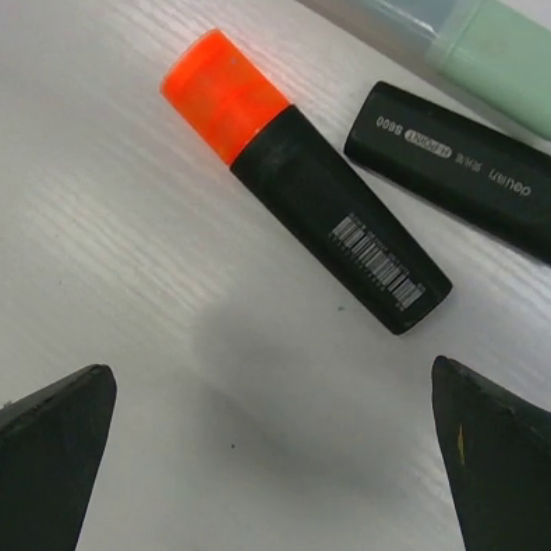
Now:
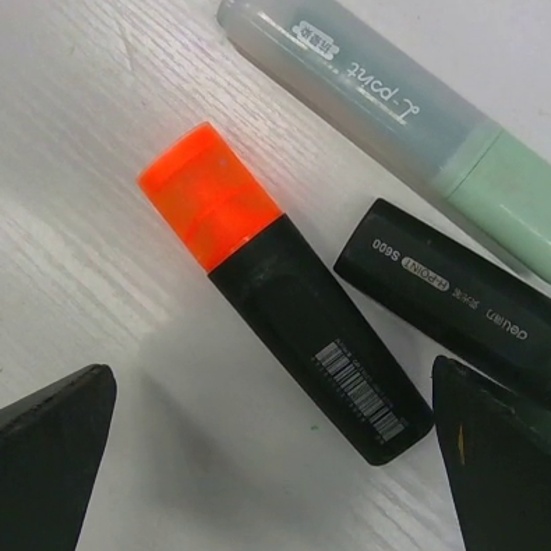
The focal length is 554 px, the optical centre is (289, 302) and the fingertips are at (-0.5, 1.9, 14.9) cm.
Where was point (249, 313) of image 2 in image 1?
[267, 197]
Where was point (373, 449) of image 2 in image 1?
[394, 317]
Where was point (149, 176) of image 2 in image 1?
[170, 83]
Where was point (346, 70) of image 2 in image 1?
out of view
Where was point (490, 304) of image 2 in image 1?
[492, 165]
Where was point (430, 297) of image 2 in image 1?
[434, 166]
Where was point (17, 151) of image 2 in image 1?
[57, 83]
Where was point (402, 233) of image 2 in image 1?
[403, 108]
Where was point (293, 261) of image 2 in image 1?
[303, 144]
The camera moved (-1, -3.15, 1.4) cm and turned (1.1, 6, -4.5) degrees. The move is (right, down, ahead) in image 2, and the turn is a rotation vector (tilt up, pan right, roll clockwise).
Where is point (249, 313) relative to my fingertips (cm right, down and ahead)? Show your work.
In image 1: (267, 197)
Lens distortion: small
Corrected for the turn = (267, 197) rotated by (-1.1, -6, 4.5) degrees = (217, 203)
Parallax in y = 203 − 313 = -110 px
Pixels from centre = 203 − 302 = -99 px
Depth = (focal length × move down − pixels from centre × move ahead) ÷ parallax = (554 × (-3.15) − (-99) × 1.4) ÷ (-110) = (-1745.1 − (-138.6)) ÷ (-110) = -1606.5 ÷ (-110) = 14.6 cm
Right of the camera = (x − centre x) × depth ÷ focal length = (249 − 289) × 14.6 ÷ 554 = -1.1 cm
Down from the camera = (y − centre y) × depth ÷ focal length = (313 − 302) × 14.6 ÷ 554 = 0.3 cm
Offset = (right, down, depth) − fingertips = (-1.1, 0.3, 14.6) − (-0.5, 1.9, 14.9) = (-0.6, -1.6, -0.3) cm
Between the fingers? maybe
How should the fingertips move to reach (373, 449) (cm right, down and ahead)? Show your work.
In image 1: (394, 317)
Lens distortion: small
Corrected for the turn = (394, 317) rotated by (-1.1, -6, 4.5) degrees = (333, 333)
Parallax in y = 333 − 449 = -116 px
Pixels from centre = 333 − 302 = 31 px
Depth = (focal length × move down − pixels from centre × move ahead) ÷ parallax = (554 × (-3.15) − 31 × 1.4) ÷ (-116) = (-1745.1 − 43.4) ÷ (-116) = -1788.5 ÷ (-116) = 15.4 cm
Right of the camera = (x − centre x) × depth ÷ focal length = (373 − 289) × 15.4 ÷ 554 = 2.3 cm
Down from the camera = (y − centre y) × depth ÷ focal length = (449 − 302) × 15.4 ÷ 554 = 4.1 cm
Offset = (right, down, depth) − fingertips = (2.3, 4.1, 15.4) − (-0.5, 1.9, 14.9) = (2.8, 2.2, 0.5) cm
Between the fingers? no
